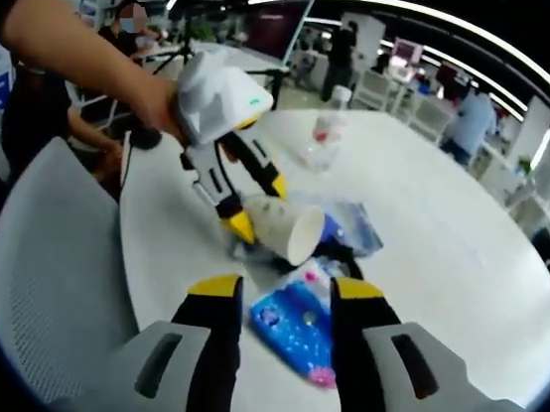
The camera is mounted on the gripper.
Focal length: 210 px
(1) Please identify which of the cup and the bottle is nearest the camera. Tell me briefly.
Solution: Going with the cup.
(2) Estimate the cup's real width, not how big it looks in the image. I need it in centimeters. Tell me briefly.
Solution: I'd estimate 5.5 cm.
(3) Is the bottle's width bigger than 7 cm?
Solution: Nope
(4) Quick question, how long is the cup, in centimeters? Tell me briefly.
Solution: About 7.8 cm.
